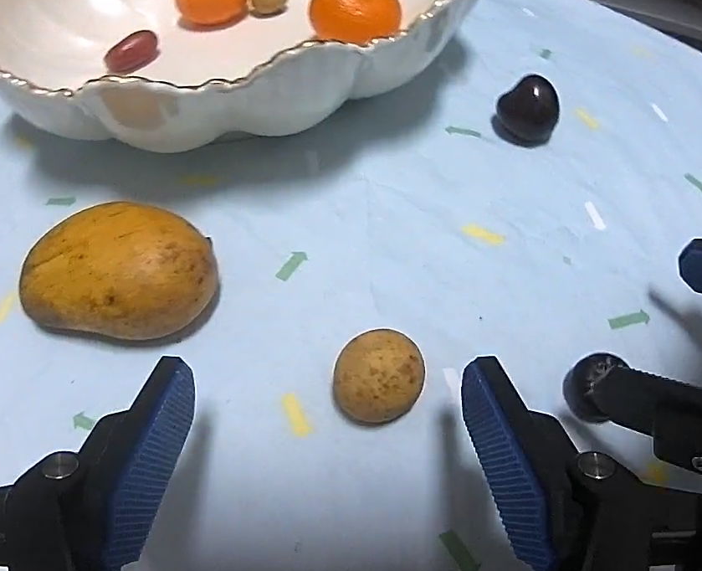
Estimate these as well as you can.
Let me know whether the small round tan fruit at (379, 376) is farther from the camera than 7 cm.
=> Yes.
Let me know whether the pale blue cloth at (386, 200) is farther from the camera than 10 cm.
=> Yes.
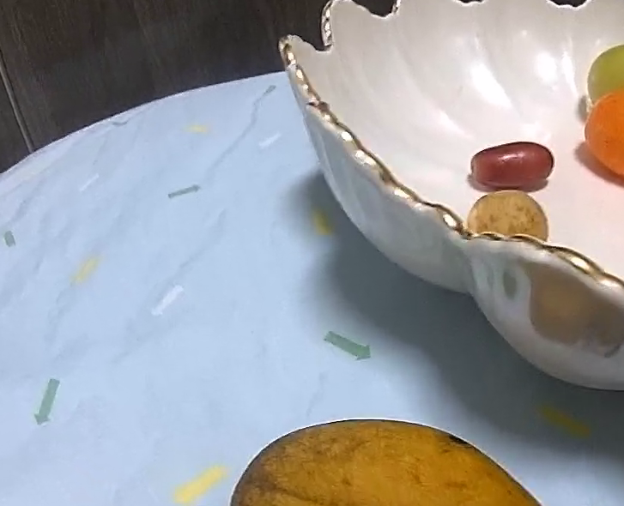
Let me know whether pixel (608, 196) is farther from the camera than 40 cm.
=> No.
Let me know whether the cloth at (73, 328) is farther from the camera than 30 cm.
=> No.
